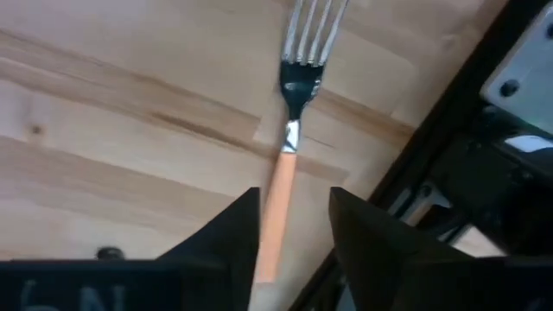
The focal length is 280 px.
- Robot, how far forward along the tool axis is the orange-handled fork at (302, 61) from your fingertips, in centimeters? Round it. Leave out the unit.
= 6
